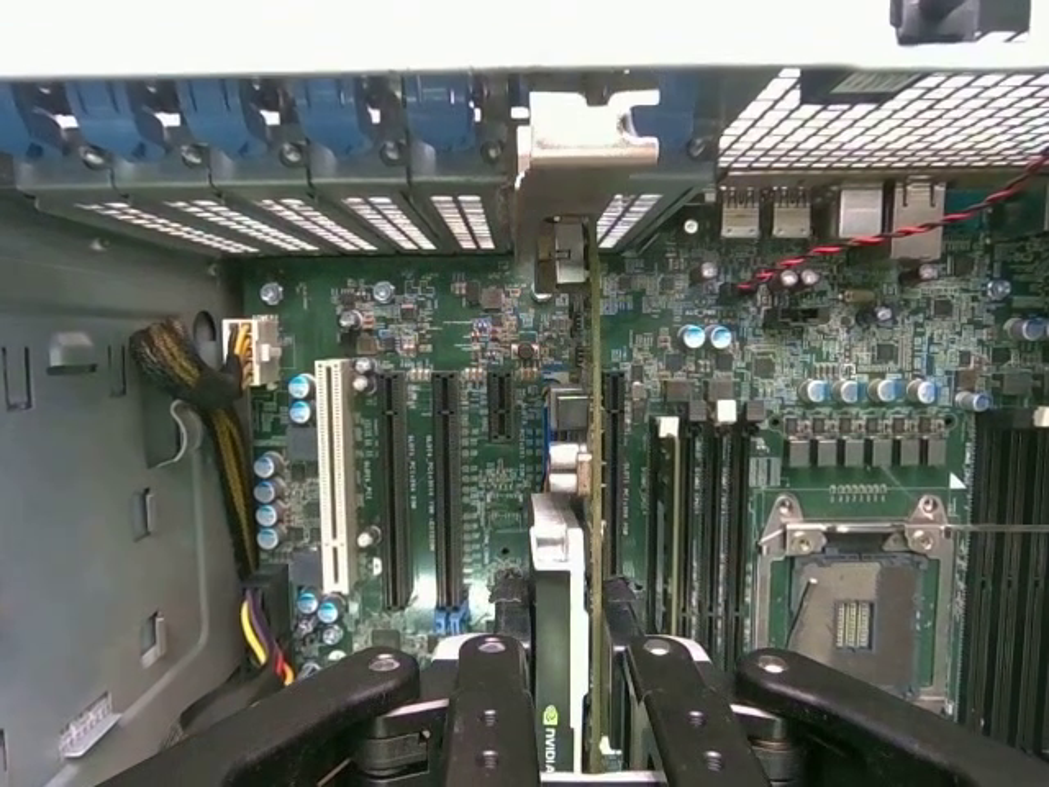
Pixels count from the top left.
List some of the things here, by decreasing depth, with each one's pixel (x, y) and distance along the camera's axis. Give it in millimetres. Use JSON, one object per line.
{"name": "black PCIe slot", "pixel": [1003, 687], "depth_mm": 250}
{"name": "black memory slot", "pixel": [736, 551], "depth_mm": 245}
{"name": "green computer motherboard", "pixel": [790, 468], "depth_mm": 244}
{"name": "black PCIe slot", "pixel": [392, 464], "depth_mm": 242}
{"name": "black memory slot", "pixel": [710, 461], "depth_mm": 242}
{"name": "blue plastic latch", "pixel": [459, 617], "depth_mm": 240}
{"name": "black PCIe slot", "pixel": [446, 420], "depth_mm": 239}
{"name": "black PCIe slot", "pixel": [500, 407], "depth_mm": 237}
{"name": "black PCIe slot", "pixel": [613, 397], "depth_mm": 236}
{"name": "silver capacitor", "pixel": [810, 391], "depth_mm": 234}
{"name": "silver capacitor", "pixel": [920, 391], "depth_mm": 233}
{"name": "white PCI slot", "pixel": [336, 468], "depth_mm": 233}
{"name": "black power cable bundle", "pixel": [166, 353], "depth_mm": 173}
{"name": "blue plastic latch", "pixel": [672, 122], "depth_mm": 118}
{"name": "blue plastic latch", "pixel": [440, 110], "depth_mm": 117}
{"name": "blue plastic latch", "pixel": [333, 113], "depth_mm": 117}
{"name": "blue plastic latch", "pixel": [115, 118], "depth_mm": 117}
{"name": "blue plastic latch", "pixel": [223, 115], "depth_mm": 116}

